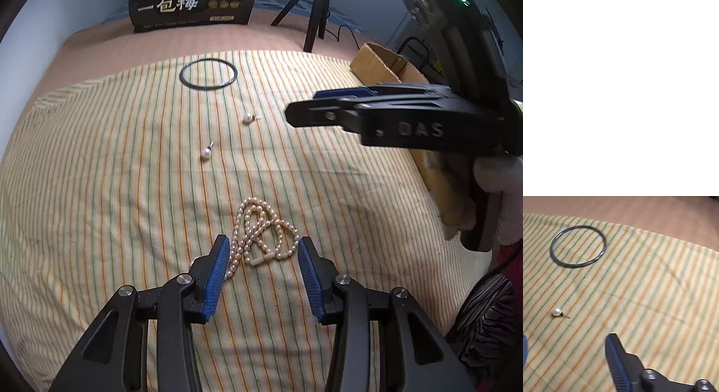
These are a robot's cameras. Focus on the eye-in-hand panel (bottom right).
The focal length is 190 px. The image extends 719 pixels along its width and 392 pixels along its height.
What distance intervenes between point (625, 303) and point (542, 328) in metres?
0.085

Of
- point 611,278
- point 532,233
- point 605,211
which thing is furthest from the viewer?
point 605,211

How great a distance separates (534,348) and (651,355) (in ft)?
0.360

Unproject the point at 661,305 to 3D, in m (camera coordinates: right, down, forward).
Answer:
(0.041, 0.011, 0.185)

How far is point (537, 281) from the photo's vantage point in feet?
0.661

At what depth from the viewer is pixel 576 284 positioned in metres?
0.199

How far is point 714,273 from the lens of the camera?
202 millimetres

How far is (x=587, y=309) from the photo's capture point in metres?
0.184

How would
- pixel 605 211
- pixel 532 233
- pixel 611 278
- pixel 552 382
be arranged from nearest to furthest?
pixel 552 382, pixel 611 278, pixel 532 233, pixel 605 211

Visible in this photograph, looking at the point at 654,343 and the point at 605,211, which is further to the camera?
the point at 605,211

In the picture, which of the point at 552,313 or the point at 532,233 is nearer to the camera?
the point at 552,313

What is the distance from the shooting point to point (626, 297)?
190 millimetres

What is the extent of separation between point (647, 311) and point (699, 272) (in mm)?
79

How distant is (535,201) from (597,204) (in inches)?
4.60

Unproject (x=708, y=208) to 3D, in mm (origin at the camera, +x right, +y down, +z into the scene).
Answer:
(154, -134, 272)

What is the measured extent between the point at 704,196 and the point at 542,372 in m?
0.359

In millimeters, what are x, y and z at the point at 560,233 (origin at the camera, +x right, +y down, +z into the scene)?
(-77, -80, 235)

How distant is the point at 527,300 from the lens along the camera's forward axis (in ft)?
0.618

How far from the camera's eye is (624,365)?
0.090 meters

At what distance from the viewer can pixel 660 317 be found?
0.589 ft

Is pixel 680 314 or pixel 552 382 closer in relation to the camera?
pixel 552 382

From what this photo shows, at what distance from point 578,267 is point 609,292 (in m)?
0.050

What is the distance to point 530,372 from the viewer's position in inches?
5.95
